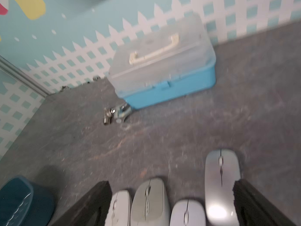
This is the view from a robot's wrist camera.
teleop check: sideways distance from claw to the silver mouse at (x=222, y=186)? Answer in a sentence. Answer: My estimate is 0.078m to the right.
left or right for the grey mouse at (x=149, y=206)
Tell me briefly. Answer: Easy: left.
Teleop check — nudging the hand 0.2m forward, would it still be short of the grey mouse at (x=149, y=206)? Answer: no
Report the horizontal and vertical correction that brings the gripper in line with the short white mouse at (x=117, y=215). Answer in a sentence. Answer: Move the gripper 0.099m to the left and 0.189m down.
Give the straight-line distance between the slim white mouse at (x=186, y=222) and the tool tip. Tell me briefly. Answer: Around 0.175m to the slim white mouse at (x=186, y=222).
